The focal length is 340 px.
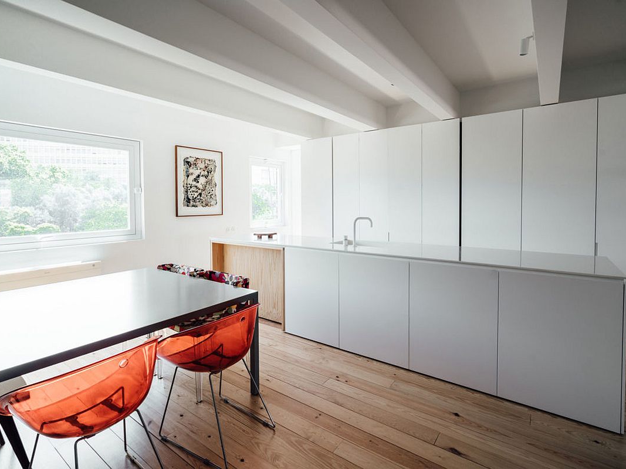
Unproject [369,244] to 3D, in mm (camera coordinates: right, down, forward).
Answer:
(537, 93, 3246)

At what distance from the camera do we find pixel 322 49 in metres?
2.74

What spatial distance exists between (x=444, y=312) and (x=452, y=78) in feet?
9.81

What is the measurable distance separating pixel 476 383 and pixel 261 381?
4.86 ft

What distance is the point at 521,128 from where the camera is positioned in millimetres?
3513

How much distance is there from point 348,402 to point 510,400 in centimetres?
103

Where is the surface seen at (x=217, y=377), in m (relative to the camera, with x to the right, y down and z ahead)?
(-0.71, 1.06, 2.53)

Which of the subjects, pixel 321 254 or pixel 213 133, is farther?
pixel 213 133

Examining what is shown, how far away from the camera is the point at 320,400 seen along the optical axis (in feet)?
7.24

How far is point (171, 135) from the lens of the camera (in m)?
4.46

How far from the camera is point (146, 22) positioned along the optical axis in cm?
210

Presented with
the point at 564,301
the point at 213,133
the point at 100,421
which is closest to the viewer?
the point at 100,421

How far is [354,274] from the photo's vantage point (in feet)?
9.23

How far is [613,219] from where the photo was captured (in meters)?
3.18

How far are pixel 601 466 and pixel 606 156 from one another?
278 centimetres

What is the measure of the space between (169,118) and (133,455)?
3.87m

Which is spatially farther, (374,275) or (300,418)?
(374,275)

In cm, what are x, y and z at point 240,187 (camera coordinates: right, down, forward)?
(-117, -76, 551)

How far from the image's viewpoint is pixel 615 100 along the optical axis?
10.2ft

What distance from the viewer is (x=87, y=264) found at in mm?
3602

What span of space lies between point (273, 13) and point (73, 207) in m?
3.08

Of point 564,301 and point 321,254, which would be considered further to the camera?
point 321,254

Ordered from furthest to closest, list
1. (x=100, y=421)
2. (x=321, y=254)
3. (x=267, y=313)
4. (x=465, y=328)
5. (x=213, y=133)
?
(x=213, y=133)
(x=267, y=313)
(x=321, y=254)
(x=465, y=328)
(x=100, y=421)
